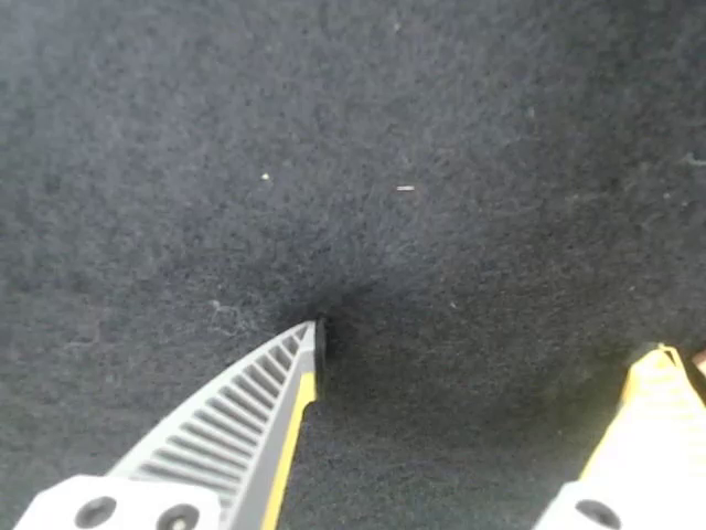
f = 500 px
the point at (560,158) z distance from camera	10.4 centimetres
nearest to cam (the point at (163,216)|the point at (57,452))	the point at (163,216)
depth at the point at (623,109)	9.9 centimetres
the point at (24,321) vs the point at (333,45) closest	the point at (333,45)
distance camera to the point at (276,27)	9.3 centimetres
